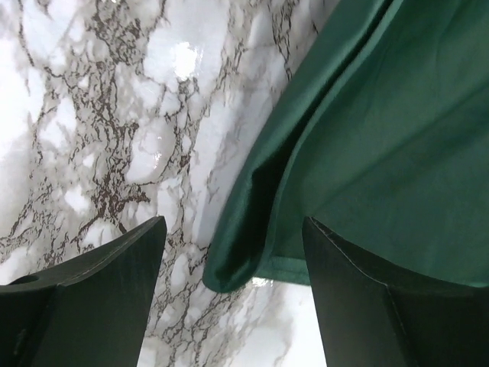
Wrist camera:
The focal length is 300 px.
Looking at the image, is the marble situated on the gripper's left or right?
left
How far away from the viewer does the marble sit?
about 16.6 cm
